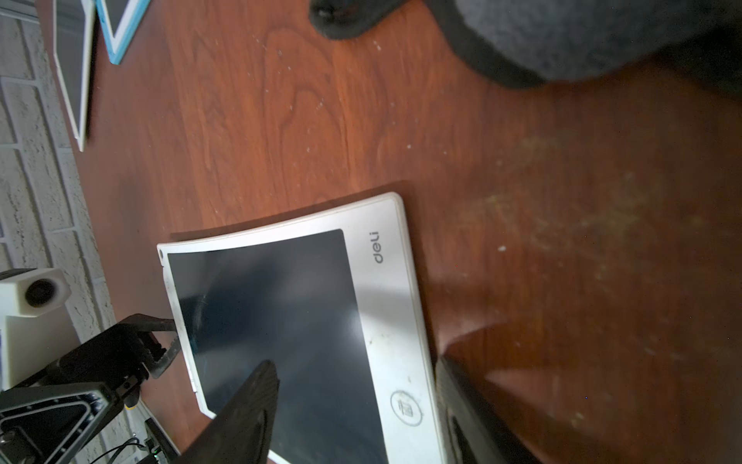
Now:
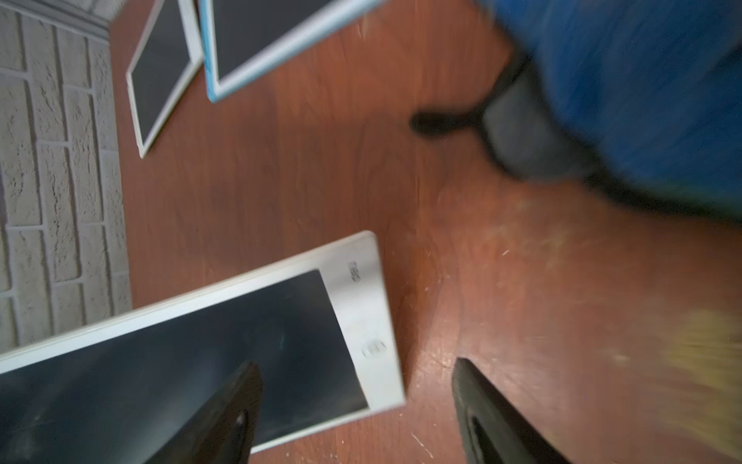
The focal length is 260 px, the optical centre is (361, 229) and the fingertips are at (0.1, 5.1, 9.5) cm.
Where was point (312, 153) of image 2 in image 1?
[214, 108]
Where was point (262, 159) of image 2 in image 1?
[170, 131]
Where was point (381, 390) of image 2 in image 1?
out of view
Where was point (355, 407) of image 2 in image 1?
out of view
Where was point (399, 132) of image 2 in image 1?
[309, 44]
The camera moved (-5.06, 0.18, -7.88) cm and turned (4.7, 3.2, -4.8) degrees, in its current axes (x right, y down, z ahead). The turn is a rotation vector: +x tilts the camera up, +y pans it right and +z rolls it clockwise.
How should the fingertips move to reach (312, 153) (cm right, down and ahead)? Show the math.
In image 1: (214, 108)
Lens distortion: small
With the camera's turn undone = (214, 108) rotated by (-4.7, -3.2, 4.8) degrees = (210, 117)
Shift in x = 210 − 312 = -102 px
Pixels from centre = 210 − 361 = -151 px
Depth = (focal length × move right − pixels from centre × move ahead) / shift = (260 × (-5.06) − (-151) × (-7.88)) / (-102) = (-1315.6 − 1189.88) / (-102) = -2505.48 / (-102) = 24.6 cm
Right of the camera ≈ -4.6 cm
Down from the camera ≈ -6.7 cm
Offset = (right, down, depth) − fingertips = (-4.6, -6.7, 24.6) − (0.1, 5.1, 9.5) = (-4.7, -11.8, 15.1) cm
Between the fingers? no
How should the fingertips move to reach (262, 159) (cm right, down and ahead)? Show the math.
In image 1: (170, 131)
Lens distortion: small
With the camera's turn undone = (170, 131) rotated by (-4.7, -3.2, 4.8) degrees = (161, 135)
Shift in x = 161 − 262 = -101 px
Pixels from centre = 161 − 361 = -200 px
Depth = (focal length × move right − pixels from centre × move ahead) / shift = (260 × (-5.06) − (-200) × (-7.88)) / (-101) = (-1315.6 − 1576) / (-101) = -2891.6 / (-101) = 28.6 cm
Right of the camera ≈ -10.9 cm
Down from the camera ≈ -7.2 cm
Offset = (right, down, depth) − fingertips = (-10.9, -7.2, 28.6) − (0.1, 5.1, 9.5) = (-11.0, -12.3, 19.1) cm
Between the fingers? no
